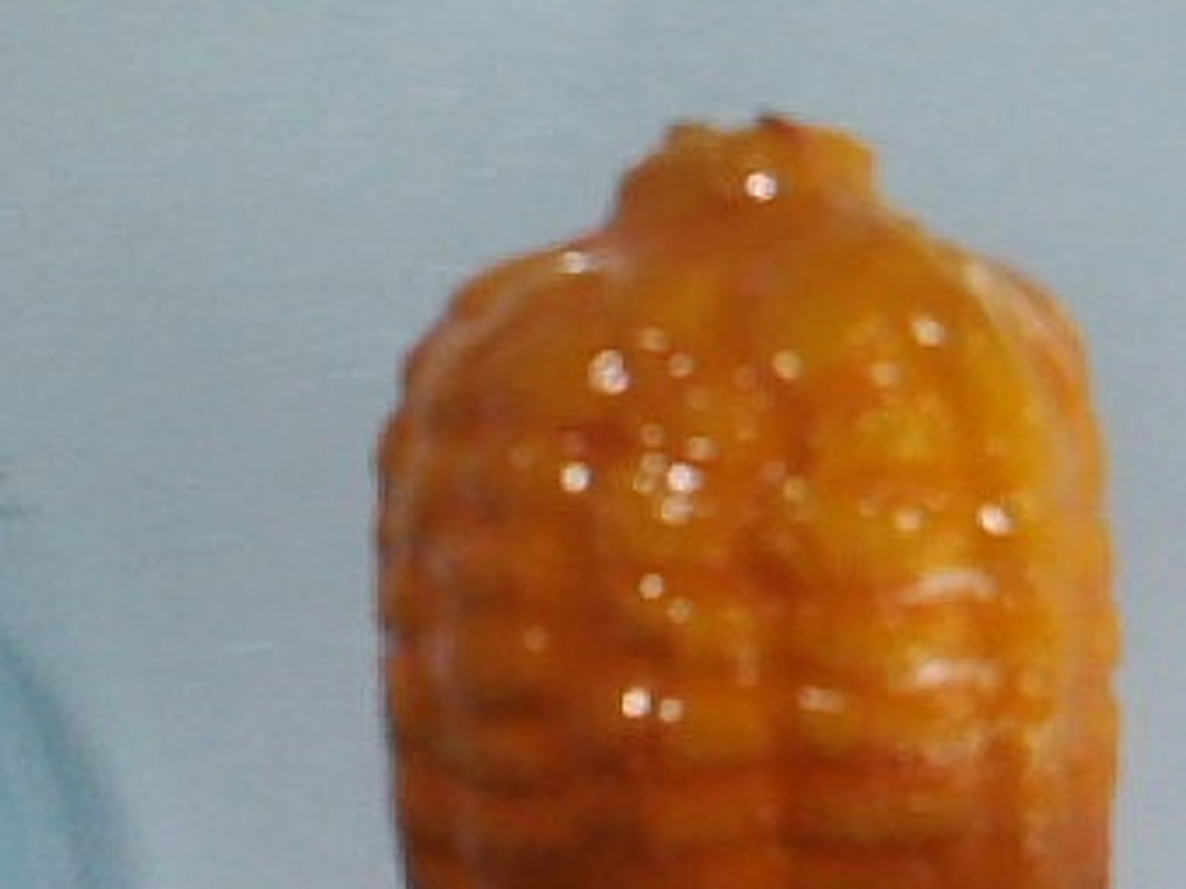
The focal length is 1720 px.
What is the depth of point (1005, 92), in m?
0.247
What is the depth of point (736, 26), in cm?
24.7
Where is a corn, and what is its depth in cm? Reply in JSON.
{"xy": [750, 621], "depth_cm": 8.1}
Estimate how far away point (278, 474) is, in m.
0.242
